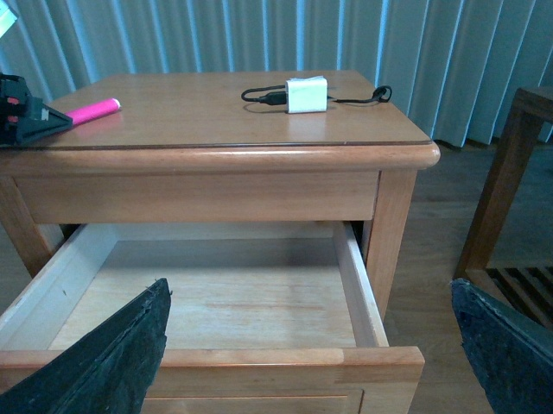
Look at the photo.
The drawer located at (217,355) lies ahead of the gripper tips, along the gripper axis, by 8.1 centimetres.
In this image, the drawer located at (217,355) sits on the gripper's left.
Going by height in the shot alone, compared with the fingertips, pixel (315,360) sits lower.
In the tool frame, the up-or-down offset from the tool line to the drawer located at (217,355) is 13.8 centimetres down.
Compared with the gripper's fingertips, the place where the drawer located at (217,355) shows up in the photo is lower.
